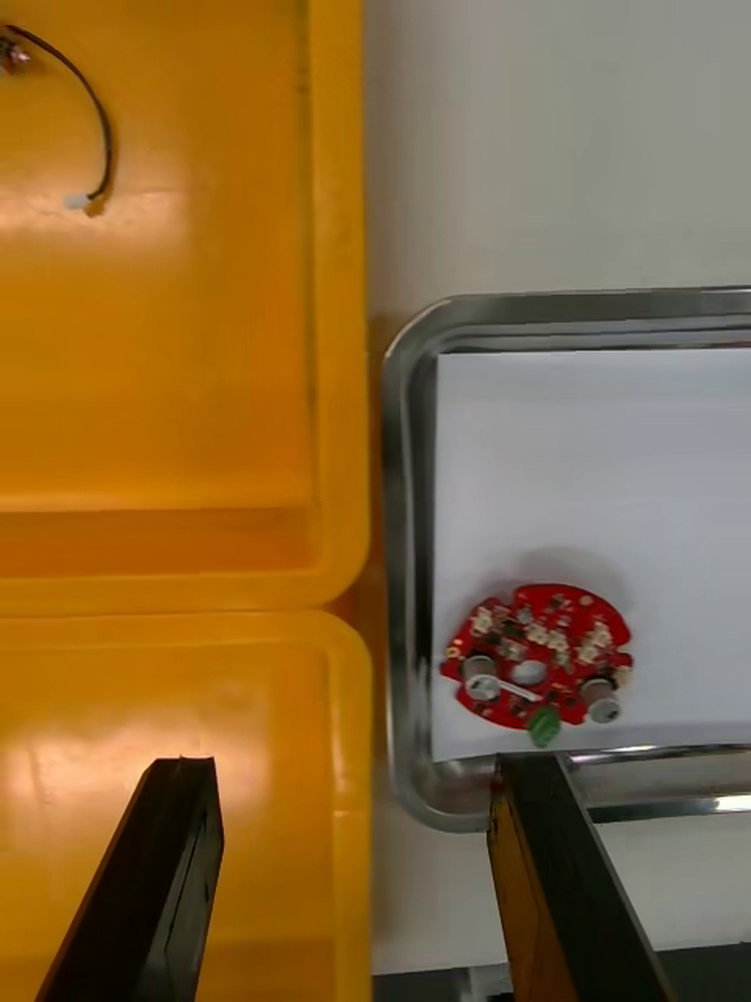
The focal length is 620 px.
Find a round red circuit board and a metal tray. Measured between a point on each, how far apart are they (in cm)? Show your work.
Round red circuit board: at (571, 637), depth ≈ 29.7 cm
Metal tray: at (645, 780), depth ≈ 31.7 cm
Offset in the image plane ≈ 9.2 cm
Depth offset = 31.7 - 29.7 = 2.0 cm
Total distance = √(offset in the image plane² + depth offset²) = √(9.2² + 2.0²) = 9.4 cm
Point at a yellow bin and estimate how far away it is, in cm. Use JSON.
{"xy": [194, 384], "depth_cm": 26.8}
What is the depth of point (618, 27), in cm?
24.3
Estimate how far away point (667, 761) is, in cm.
32.5
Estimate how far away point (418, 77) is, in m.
0.244
